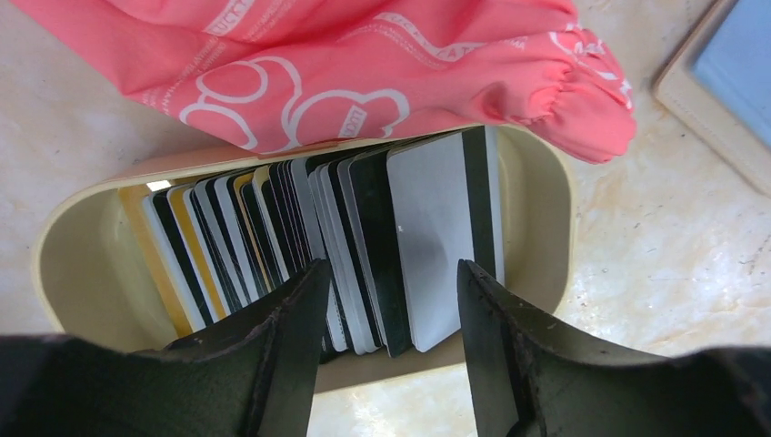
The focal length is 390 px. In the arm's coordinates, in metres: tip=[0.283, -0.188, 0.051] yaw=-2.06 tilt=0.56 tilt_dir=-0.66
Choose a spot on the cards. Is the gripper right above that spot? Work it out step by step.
Cards: at (427, 237)
Where the gripper would land: (391, 267)
Offset right in the picture ≈ 0.014 m
Offset up in the picture ≈ 0.012 m
Picture right, in the arm's axes = (cos(yaw), sin(yaw)) = (cos(-2.06), sin(-2.06)) = (-0.470, -0.883)
Picture up, in the arm's axes = (-sin(yaw), cos(yaw)) = (0.883, -0.470)
Move = offset right · picture right + offset up · picture up = 0.014 · (-0.470, -0.883) + 0.012 · (0.883, -0.470) = (0.004, -0.018) m
New position = tip + move = (0.283, -0.188) + (0.004, -0.018) = (0.287, -0.206) m
Distance to move = √(0.004² + (-0.018)²) = 0.018 m
Lined up (within 0.02 m)? 0.018 < 0.02, so yes
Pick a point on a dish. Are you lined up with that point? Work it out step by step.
Dish: at (547, 231)
Where the gripper would land: (391, 267)
Offset right in the picture ≈ 0.067 m
Offset up in the picture ≈ 0.008 m
Picture right, in the arm's axes = (cos(yaw), sin(yaw)) = (cos(-2.06), sin(-2.06)) = (-0.470, -0.883)
Picture up, in the arm's axes = (-sin(yaw), cos(yaw)) = (0.883, -0.470)
Move = offset right · picture right + offset up · picture up = 0.067 · (-0.470, -0.883) + 0.008 · (0.883, -0.470) = (-0.024, -0.063) m
New position = tip + move = (0.283, -0.188) + (-0.024, -0.063) = (0.259, -0.251) m
Distance to move = √((-0.024)² + (-0.063)²) = 0.067 m
Lined up (within 0.02 m)? 0.067 ≥ 0.02, so no
